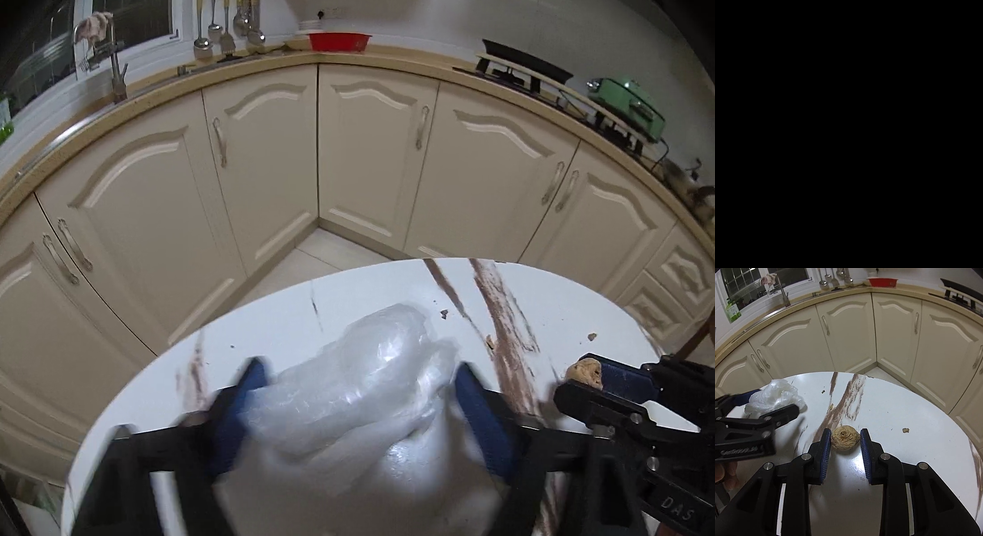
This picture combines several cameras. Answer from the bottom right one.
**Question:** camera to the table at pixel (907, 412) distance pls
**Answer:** ~142 millimetres

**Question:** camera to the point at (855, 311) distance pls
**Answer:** ~714 millimetres

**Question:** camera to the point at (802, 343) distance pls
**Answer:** ~680 millimetres

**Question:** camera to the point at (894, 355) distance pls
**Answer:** ~910 millimetres

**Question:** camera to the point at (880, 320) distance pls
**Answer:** ~787 millimetres

